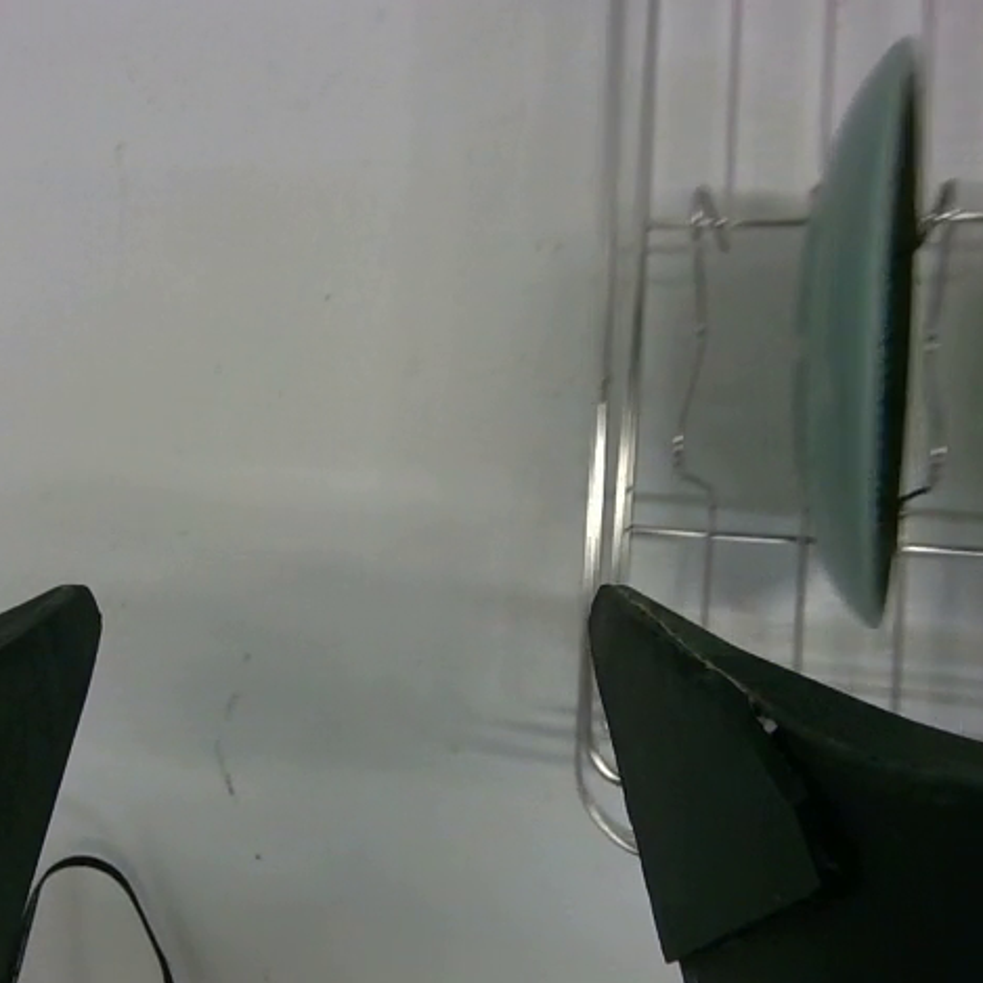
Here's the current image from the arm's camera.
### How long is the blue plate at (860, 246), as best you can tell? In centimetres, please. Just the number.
11.7

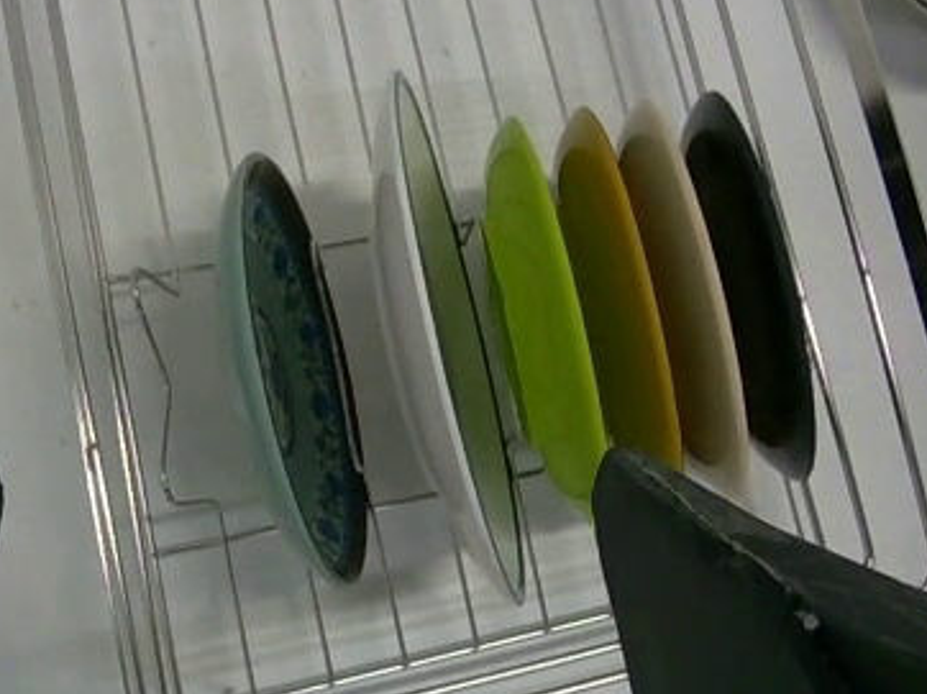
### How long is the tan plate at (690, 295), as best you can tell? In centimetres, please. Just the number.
13.2

